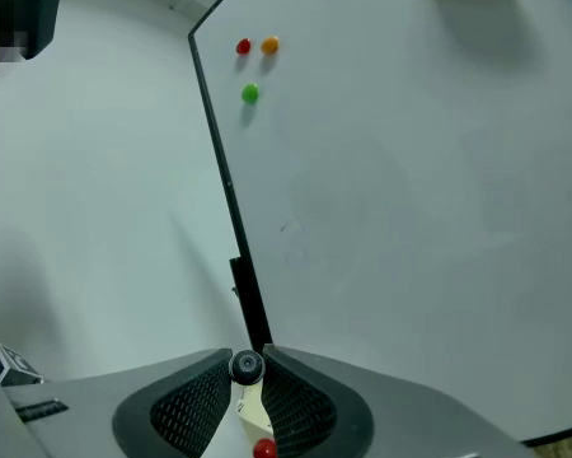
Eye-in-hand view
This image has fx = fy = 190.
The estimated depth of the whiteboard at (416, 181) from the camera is 17 cm.
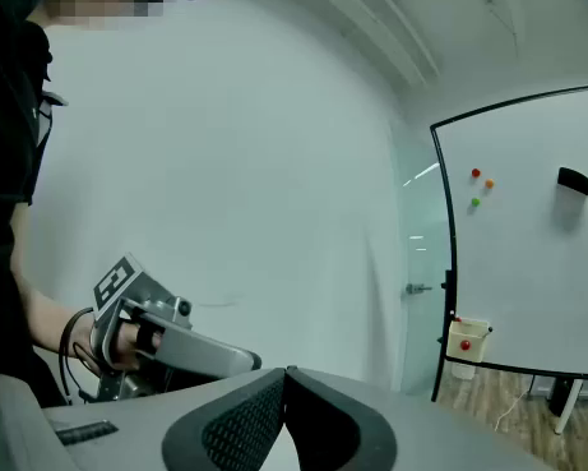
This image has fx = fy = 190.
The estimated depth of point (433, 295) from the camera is 131 cm.
